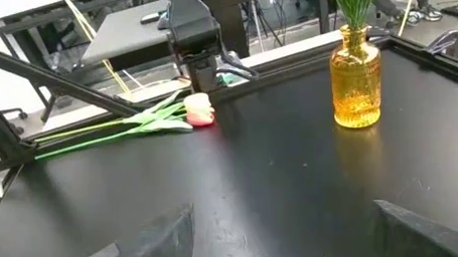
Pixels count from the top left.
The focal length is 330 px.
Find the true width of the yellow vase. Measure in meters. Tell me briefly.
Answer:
Best guess: 0.060 metres.
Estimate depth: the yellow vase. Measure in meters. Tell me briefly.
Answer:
That's 0.401 metres.
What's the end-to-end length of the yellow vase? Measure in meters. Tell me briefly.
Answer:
Approximately 0.127 metres.
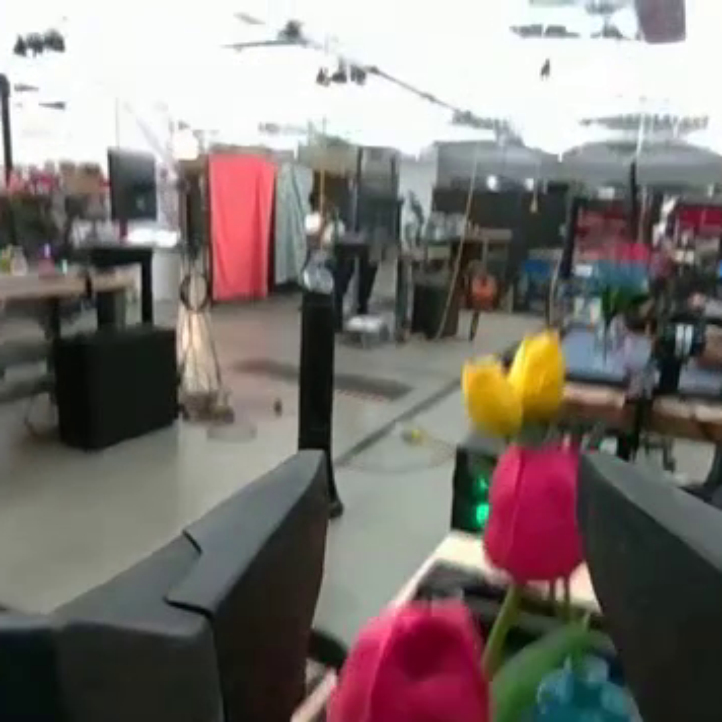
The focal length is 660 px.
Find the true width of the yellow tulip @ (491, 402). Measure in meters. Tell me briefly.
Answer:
Best guess: 0.031 metres.
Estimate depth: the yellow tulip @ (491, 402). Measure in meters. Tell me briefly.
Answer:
That's 0.381 metres.
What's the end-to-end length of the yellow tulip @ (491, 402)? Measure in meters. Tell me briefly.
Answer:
Approximately 0.047 metres.
